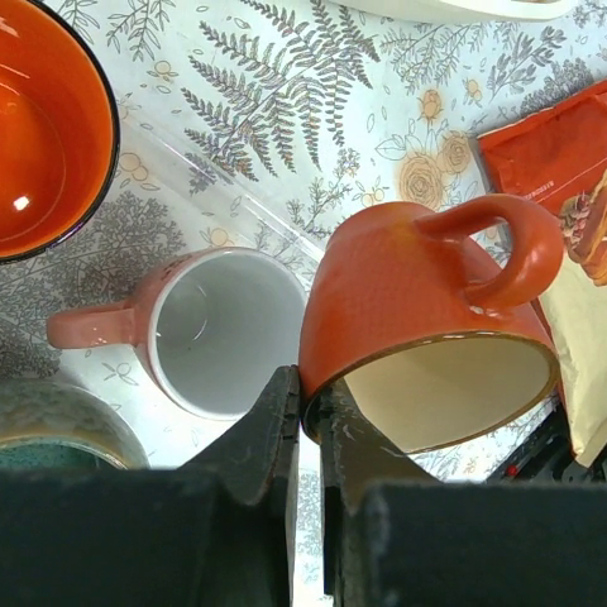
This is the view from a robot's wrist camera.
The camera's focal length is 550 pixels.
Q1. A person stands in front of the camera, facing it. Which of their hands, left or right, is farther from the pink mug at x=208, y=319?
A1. left

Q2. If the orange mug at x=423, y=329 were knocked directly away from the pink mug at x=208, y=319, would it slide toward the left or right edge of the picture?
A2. right

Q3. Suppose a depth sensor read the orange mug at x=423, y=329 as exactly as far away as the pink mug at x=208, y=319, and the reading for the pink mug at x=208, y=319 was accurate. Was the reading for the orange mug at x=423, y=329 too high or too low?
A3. too high

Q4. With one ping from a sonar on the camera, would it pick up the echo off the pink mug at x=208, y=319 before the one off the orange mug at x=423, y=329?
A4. no

